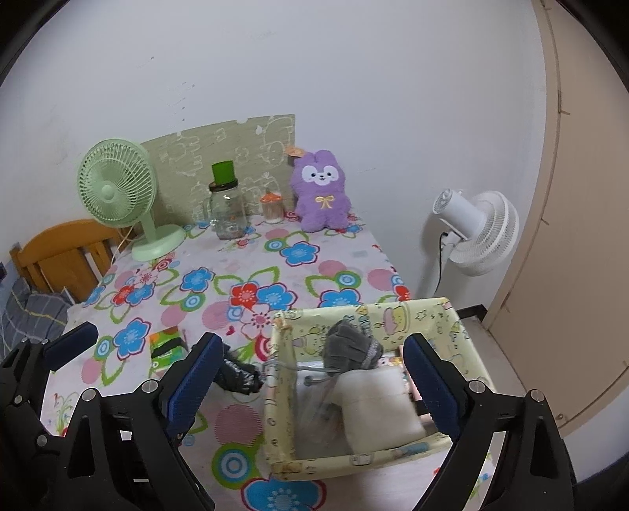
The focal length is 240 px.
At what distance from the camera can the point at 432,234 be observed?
82.2 cm

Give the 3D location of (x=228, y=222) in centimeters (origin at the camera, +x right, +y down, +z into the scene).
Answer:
(-19.8, -11.1, 54.3)

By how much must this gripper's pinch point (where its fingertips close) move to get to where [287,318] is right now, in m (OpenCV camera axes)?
(-0.026, 0.013, 0.110)

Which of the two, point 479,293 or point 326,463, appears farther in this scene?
point 479,293

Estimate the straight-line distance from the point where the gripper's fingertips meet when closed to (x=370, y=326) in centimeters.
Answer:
14.0

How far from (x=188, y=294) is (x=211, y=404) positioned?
232mm

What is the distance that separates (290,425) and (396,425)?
9.8 centimetres

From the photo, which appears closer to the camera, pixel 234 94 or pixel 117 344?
pixel 117 344

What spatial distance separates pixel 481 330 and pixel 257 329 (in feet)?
4.49

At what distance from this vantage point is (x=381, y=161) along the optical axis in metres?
0.65

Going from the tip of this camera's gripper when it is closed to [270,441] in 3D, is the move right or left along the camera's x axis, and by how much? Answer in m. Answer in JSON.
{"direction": "left", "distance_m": 0.031}

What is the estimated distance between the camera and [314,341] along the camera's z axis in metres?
0.26

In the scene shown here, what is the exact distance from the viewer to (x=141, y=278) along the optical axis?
0.46m

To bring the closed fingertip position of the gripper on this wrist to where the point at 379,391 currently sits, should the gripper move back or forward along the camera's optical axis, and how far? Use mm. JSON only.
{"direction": "forward", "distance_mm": 79}

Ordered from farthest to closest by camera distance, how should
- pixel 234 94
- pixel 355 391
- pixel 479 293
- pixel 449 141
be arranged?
1. pixel 479 293
2. pixel 449 141
3. pixel 234 94
4. pixel 355 391

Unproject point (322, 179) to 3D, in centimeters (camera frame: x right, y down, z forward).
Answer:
(2.4, -21.7, 56.0)

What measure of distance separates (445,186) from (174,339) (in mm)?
867

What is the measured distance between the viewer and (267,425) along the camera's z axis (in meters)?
0.15

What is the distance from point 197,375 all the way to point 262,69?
26.34 inches

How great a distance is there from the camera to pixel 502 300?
3.268 ft

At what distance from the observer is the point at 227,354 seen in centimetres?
27.1

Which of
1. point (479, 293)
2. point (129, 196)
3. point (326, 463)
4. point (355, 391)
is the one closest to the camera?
point (326, 463)

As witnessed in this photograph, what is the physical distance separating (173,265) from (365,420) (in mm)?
501

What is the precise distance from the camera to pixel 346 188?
0.68 m

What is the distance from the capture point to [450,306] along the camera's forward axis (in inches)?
9.30

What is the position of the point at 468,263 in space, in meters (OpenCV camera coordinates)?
(0.457, -0.018, 0.602)

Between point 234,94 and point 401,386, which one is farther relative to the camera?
point 234,94
